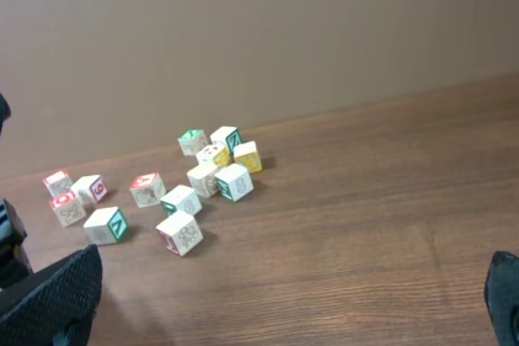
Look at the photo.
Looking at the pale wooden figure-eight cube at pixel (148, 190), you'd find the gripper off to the right in this shot.
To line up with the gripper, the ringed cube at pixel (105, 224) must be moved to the right in this image.
